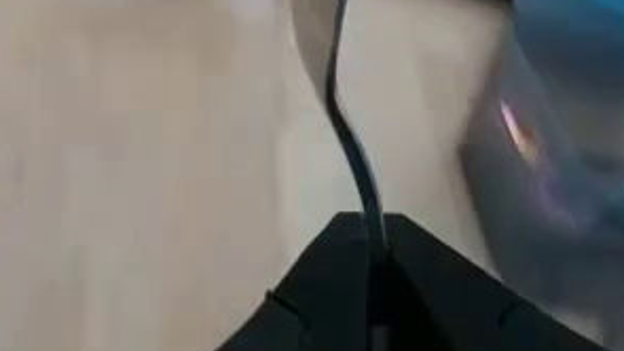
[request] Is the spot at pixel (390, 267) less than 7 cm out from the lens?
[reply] no
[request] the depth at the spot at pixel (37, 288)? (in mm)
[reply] 256 mm
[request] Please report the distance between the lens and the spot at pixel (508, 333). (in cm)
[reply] 6.8 cm
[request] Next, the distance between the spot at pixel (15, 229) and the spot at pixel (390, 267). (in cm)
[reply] 22.4 cm
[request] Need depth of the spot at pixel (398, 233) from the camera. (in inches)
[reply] 3.8 in
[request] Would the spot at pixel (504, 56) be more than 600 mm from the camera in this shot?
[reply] no
